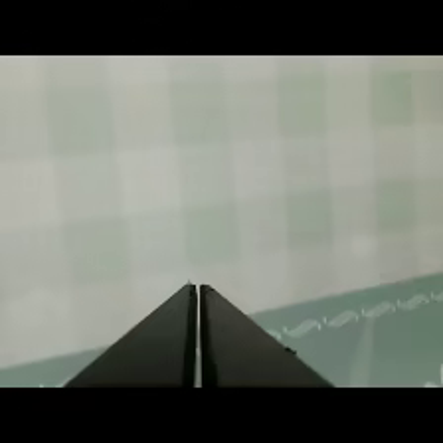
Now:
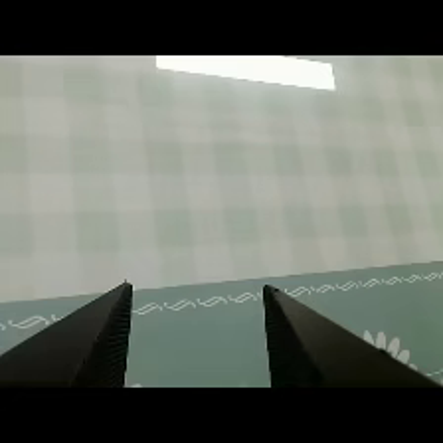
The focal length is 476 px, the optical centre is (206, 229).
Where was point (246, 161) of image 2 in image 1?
[323, 113]
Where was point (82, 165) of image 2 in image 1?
[68, 144]
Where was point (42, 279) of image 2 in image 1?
[19, 327]
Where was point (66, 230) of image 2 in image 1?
[49, 251]
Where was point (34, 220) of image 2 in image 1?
[0, 241]
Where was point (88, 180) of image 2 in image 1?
[78, 170]
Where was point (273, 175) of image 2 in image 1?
[363, 133]
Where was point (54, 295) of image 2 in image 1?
[38, 347]
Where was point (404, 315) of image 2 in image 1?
out of view
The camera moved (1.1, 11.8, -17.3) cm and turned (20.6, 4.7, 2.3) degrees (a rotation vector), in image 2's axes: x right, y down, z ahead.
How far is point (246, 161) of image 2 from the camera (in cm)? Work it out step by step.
In image 1: (323, 113)
Lens distortion: small
Corrected for the turn = (323, 113) rotated by (-20.6, -4.7, -2.3) degrees = (279, 283)
Shift in y = 283 − 161 = 122 px
Pixels from centre = 283 − 229 = 54 px
Depth = (focal length × move down − pixels from centre × move ahead) / shift = (476 × 11.8 − 54 × (-17.3)) / 122 = (5616.8 − (-934.2)) / 122 = 6551 / 122 = 53.7 cm
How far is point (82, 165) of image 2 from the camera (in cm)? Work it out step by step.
In image 1: (68, 144)
Lens distortion: small
Corrected for the turn = (68, 144) rotated by (-20.6, -4.7, -2.3) degrees = (24, 324)
Shift in y = 324 − 165 = 159 px
Pixels from centre = 324 − 229 = 95 px
Depth = (focal length × move down − pixels from centre × move ahead) / shift = (476 × 11.8 − 95 × (-17.3)) / 159 = (5616.8 − (-1643.5)) / 159 = 7260.3 / 159 = 45.7 cm
